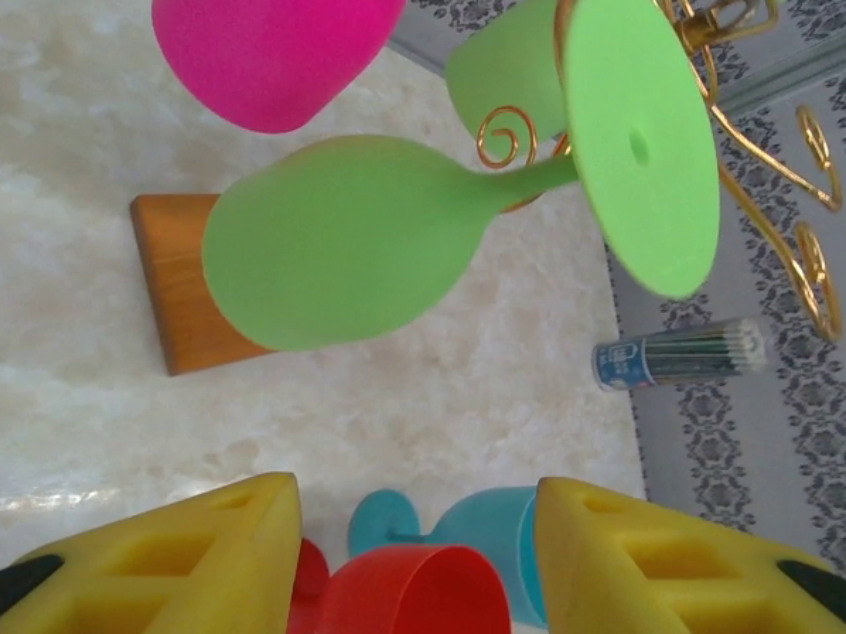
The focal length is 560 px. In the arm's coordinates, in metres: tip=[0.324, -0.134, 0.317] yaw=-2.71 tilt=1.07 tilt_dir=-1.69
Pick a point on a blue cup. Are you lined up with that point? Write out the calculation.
Blue cup: pixel (490, 521)
Going straight down, the gripper lands at: (26, 514)
Gap right in the picture ≈ 0.213 m
Gap up in the picture ≈ 0.000 m
Picture right, in the arm's axes = (cos(yaw), sin(yaw)) = (cos(-2.71), sin(-2.71)) = (-0.908, -0.418)
Picture up, in the arm's axes = (-sin(yaw), cos(yaw)) = (0.418, -0.908)
Move = gap right × picture right + gap up × picture up = 0.213 × (-0.908, -0.418) + 0.000 × (0.418, -0.908) = (-0.193, -0.089) m
New position = tip + move = (0.324, -0.134) + (-0.193, -0.089) = (0.131, -0.223) m
Distance to move = √((-0.193)² + (-0.089)²) = 0.213 m
Lined up (within 0.02 m)? 0.213 ≥ 0.02, so no
